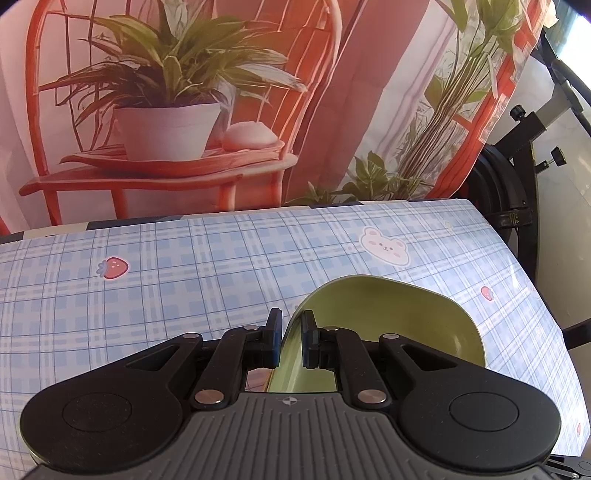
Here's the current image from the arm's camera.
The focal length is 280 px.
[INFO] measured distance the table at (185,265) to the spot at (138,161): 208 mm
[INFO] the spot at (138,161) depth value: 336 mm
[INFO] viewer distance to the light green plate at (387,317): 192 mm
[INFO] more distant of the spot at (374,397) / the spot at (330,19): The spot at (330,19)
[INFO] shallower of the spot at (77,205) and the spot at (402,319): The spot at (402,319)
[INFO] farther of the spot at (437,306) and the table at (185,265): The table at (185,265)
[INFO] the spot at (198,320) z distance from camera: 210 mm
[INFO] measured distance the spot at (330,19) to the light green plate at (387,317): 352 mm
